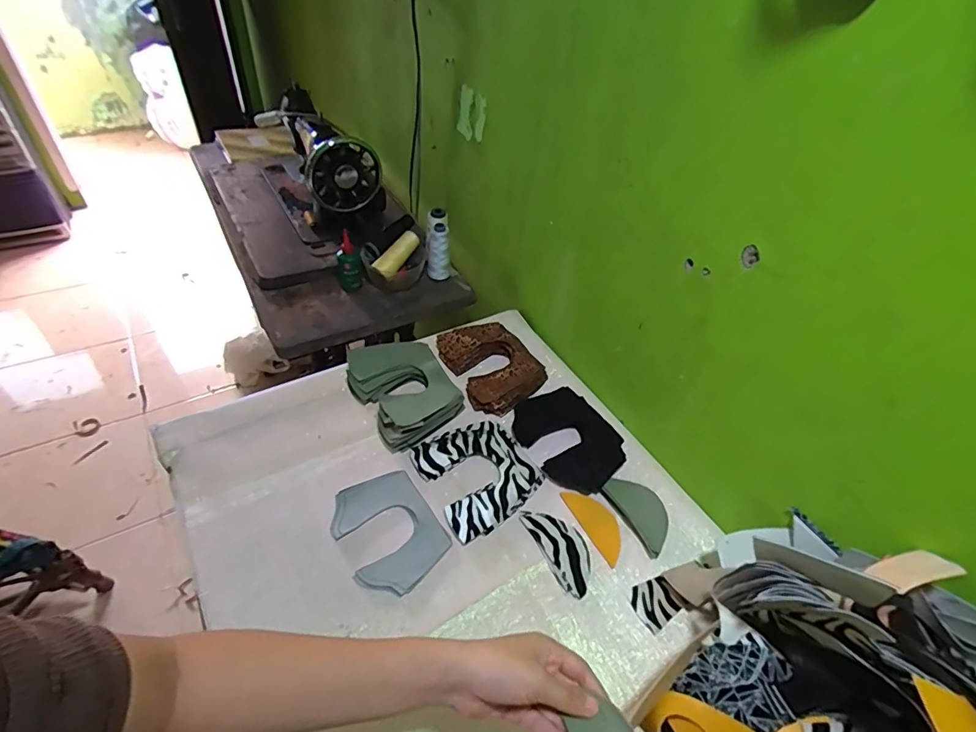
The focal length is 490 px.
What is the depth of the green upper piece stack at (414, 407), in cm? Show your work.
Edges: (356, 349), (417, 443)
Real size ≈ 17.2 cm
Apparent size = √((417 − 356)² + (443 − 349)²) = 112 px
Depth = focal length × real size / apparent size = 490 × 17.2 / 112 = 75.2 cm
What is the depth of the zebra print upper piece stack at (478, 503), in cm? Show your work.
Edges: (431, 436), (489, 534)
Real size ≈ 15.7 cm
Apparent size = √((489 − 431)² + (534 − 436)²) = 114 px
Depth = focal length × real size / apparent size = 490 × 15.7 / 114 = 67.5 cm
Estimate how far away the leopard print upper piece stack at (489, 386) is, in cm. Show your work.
Edges: (455, 328), (509, 411)
Real size ≈ 16.5 cm
Apparent size = √((509 − 455)² + (411 − 328)²) = 99 px
Depth = focal length × real size / apparent size = 490 × 16.5 / 99 = 81.7 cm
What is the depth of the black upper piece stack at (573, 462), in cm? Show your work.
Edges: (523, 401), (605, 483)
Real size ≈ 17.5 cm
Apparent size = √((605 − 523)² + (483 − 401)²) = 116 px
Depth = focal length × real size / apparent size = 490 × 17.5 / 116 = 73.9 cm
